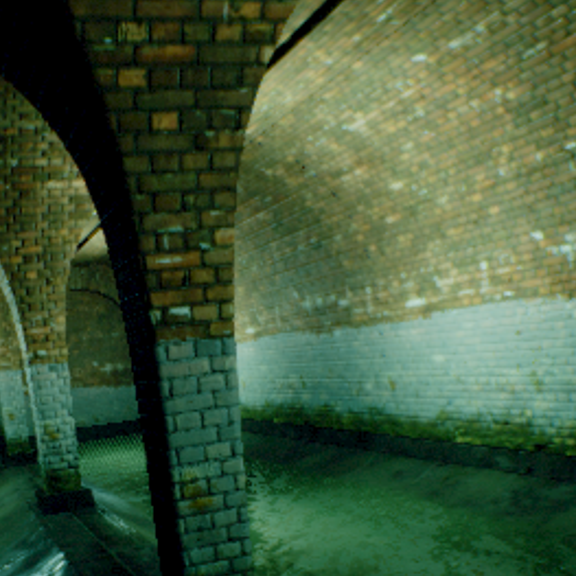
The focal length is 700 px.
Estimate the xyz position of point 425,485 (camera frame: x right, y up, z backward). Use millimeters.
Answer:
(1668, -2460, -8821)

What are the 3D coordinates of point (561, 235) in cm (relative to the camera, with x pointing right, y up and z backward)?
(257, 39, -785)

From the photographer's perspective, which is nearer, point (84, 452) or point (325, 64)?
point (325, 64)

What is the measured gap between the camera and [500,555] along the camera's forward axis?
652 centimetres

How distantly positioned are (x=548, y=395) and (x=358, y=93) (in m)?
3.77

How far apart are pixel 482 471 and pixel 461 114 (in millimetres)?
3850

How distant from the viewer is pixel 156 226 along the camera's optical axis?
362 centimetres

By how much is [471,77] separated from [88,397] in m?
13.4

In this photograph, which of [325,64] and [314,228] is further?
[314,228]

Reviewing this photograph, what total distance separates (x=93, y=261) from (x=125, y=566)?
41.8 feet

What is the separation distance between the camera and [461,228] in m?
8.97

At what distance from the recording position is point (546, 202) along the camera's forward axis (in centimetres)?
794

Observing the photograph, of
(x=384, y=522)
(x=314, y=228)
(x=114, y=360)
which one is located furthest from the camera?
(x=114, y=360)

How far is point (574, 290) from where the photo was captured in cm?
776

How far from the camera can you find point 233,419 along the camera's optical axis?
375 centimetres

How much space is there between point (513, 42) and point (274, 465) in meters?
7.01

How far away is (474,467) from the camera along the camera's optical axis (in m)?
8.67

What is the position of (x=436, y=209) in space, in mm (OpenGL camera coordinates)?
(1638, 799, -9160)

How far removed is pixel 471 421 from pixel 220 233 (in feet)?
20.1

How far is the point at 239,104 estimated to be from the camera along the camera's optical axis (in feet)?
12.4

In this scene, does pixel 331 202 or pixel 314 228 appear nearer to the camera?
pixel 331 202

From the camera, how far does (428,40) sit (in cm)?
736

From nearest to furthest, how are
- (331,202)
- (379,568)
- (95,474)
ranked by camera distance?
(379,568) → (331,202) → (95,474)
